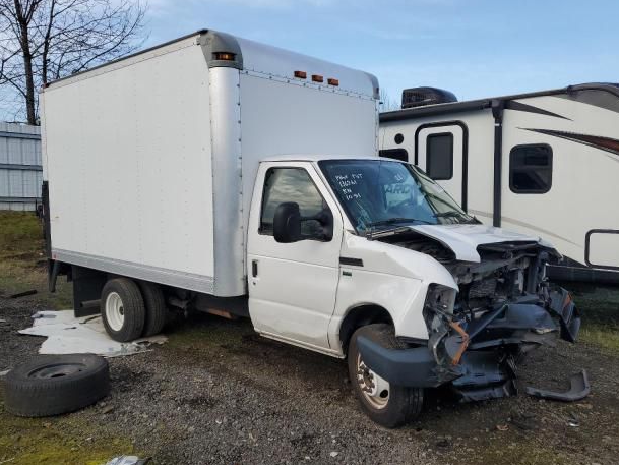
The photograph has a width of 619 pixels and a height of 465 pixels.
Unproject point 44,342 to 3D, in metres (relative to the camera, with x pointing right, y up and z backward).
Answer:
(-3.19, -1.32, -7.10)

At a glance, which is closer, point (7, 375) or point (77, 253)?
point (7, 375)

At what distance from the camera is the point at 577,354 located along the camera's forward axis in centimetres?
663

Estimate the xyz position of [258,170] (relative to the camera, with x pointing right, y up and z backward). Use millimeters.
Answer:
(-490, 598, -5699)

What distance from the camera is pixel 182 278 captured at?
19.8 ft

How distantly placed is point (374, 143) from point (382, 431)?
147 inches

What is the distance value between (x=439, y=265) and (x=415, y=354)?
0.65 m

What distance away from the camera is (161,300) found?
703 centimetres

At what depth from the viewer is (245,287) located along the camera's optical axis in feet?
18.7

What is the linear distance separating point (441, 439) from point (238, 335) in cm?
356

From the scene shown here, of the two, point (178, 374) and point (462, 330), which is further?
point (178, 374)

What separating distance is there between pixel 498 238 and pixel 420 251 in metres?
0.66

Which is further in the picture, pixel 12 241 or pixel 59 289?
pixel 12 241

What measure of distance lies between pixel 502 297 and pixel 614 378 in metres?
1.98

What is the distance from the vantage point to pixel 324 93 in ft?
21.3

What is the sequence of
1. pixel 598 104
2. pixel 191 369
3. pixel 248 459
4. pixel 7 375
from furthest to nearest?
pixel 598 104
pixel 191 369
pixel 7 375
pixel 248 459

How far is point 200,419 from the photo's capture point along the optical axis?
4.77m

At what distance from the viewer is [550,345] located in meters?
4.96

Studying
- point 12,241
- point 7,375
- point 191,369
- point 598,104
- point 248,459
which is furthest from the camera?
point 12,241

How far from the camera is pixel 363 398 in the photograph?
4.78 m

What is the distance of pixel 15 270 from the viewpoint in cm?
1278

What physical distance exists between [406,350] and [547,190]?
14.7ft

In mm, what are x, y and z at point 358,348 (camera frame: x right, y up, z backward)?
(376, -892, -4550)
